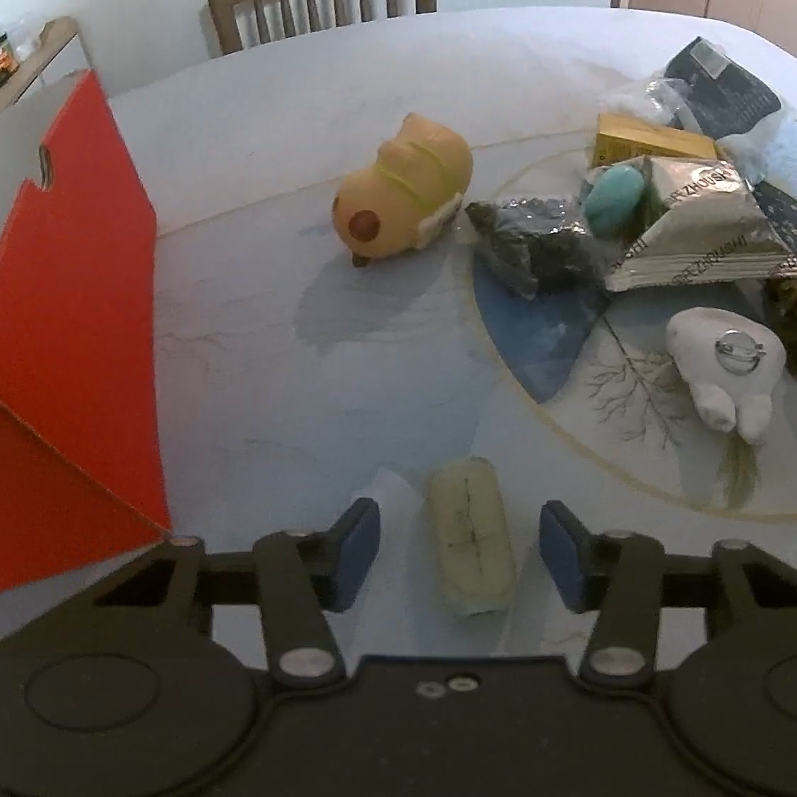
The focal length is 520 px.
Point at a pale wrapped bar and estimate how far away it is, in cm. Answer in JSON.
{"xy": [473, 542], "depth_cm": 14.6}
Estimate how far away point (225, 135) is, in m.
0.314
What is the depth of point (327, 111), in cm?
32.0
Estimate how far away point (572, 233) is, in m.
0.199
